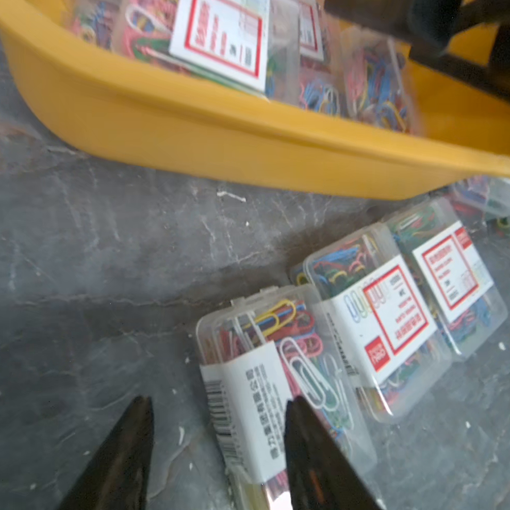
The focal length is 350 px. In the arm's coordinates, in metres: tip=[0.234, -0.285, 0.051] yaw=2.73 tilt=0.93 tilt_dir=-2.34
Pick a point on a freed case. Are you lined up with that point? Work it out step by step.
Freed case: pixel (269, 368)
Going straight down, the gripper lands at: (174, 393)
Offset right in the image ≈ 0.027 m
Offset up in the image ≈ 0.008 m
Image right, in the arm's axes = (cos(yaw), sin(yaw)) = (cos(2.73), sin(2.73)) = (-0.916, 0.400)
Image up, in the arm's axes = (-sin(yaw), cos(yaw)) = (-0.400, -0.916)
Move = offset right × image right + offset up × image up = 0.027 × (-0.916, 0.400) + 0.008 × (-0.400, -0.916) = (-0.028, 0.003) m
Goal = tip + move = (0.234, -0.285) + (-0.028, 0.003) = (0.206, -0.282) m
Distance to move = √((-0.028)² + 0.003²) = 0.028 m
Lined up (within 0.02 m)? 0.028 ≥ 0.02, so no
